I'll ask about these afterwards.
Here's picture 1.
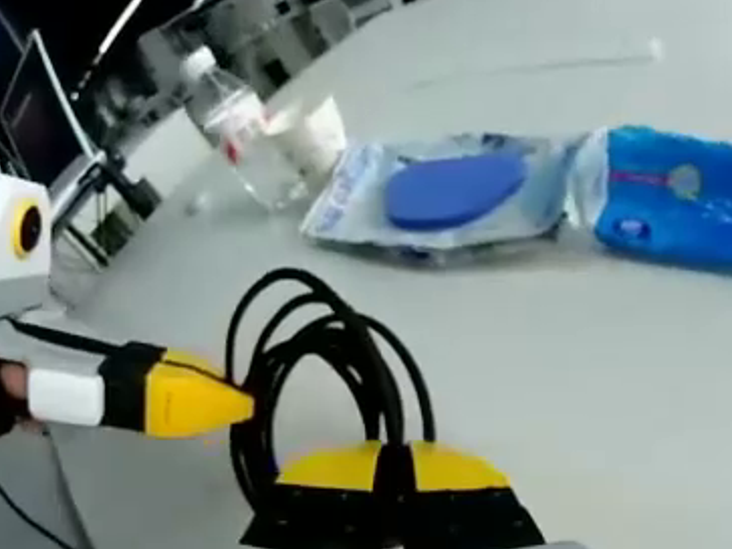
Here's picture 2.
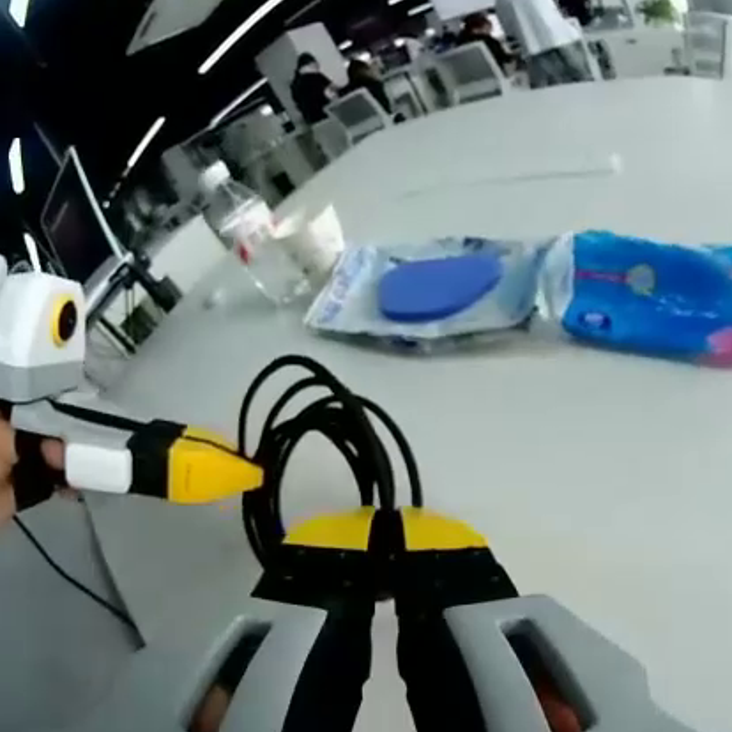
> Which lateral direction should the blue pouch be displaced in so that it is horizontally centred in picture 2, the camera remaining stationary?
Left
